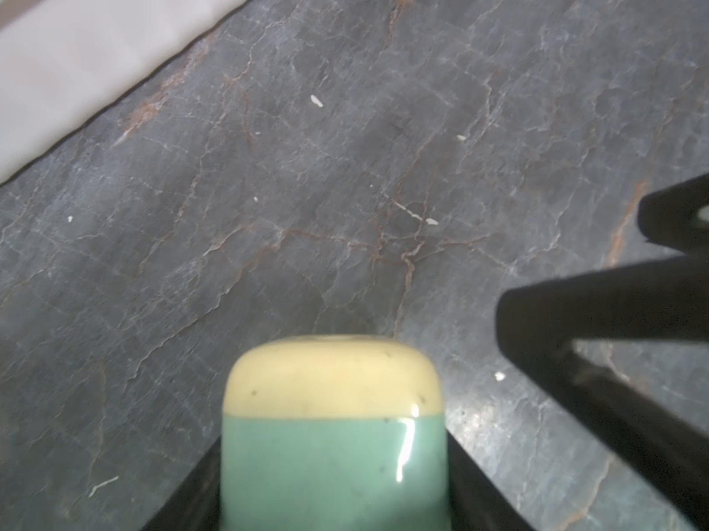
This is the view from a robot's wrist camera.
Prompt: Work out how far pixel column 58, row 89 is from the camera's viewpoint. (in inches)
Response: approximately 4.8 inches

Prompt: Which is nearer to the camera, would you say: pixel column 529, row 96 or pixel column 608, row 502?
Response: pixel column 608, row 502

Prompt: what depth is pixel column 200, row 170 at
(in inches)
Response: approximately 6.1 inches

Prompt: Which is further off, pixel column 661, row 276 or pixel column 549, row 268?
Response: pixel column 549, row 268

